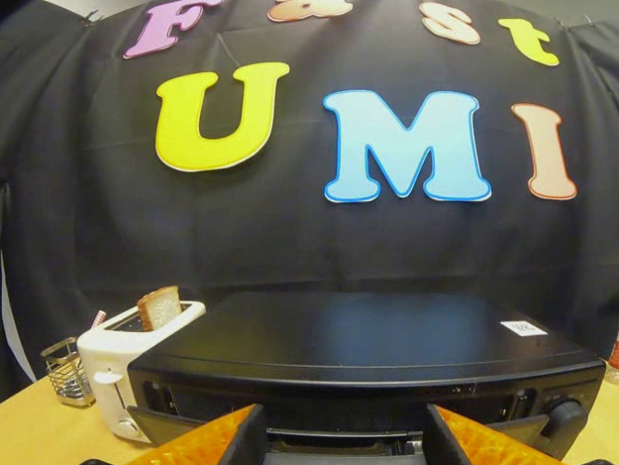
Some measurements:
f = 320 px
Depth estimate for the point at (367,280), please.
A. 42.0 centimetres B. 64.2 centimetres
B
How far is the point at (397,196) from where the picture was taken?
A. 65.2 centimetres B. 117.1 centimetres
A
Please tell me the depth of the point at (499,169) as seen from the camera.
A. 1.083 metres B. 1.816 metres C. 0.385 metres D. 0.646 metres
D
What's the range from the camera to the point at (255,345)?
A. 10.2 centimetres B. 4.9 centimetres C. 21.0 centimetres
C
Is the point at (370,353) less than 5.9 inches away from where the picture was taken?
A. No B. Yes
A
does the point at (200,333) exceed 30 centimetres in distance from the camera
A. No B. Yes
A
